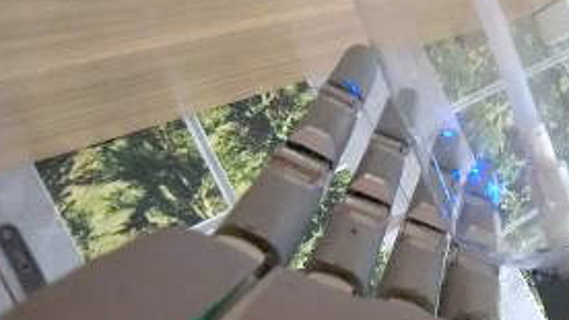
Measure the straight-line distance from the spot at pixel 87,248 to the spot at pixel 120,34. Use inches. A rough figure will do.
Answer: approx. 8 in
What's the 3D distance the spot at pixel 211,102 to the spot at pixel 192,209 in inches? A rough figure will do.
Answer: approx. 3 in
Distance of the spot at pixel 211,102 from the lens in inches? A rough figure will do.
Answer: approx. 18 in
The spot at pixel 184,23 and the spot at pixel 87,199: which of them is farther from the lens?
Answer: the spot at pixel 87,199
Camera-wise, the spot at pixel 192,209 or the spot at pixel 120,34, which is closer?
Answer: the spot at pixel 120,34
Work out how far the spot at pixel 217,104 is from the camera's viewpoint. Use inches. A rough figure will do.
Answer: approx. 18 in
